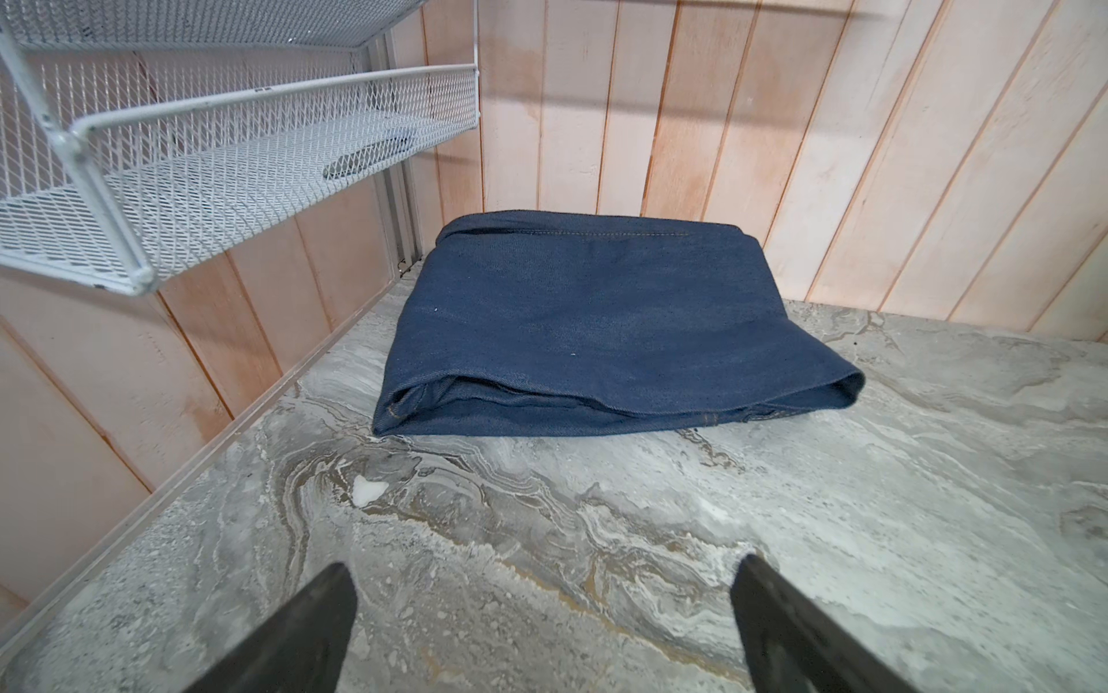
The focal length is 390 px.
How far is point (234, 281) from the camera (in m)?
0.294
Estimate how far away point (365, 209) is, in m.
0.398
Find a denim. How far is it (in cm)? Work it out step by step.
Location: (575, 323)
Edges: (398, 323), (793, 323)
Span in the image = 793 - 398 = 395 px
True span ~ 30.0 cm
Depth = focal length * true span / span in the image = 390 * 30.0 / 395 = 29.6 cm
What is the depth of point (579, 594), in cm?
18.6
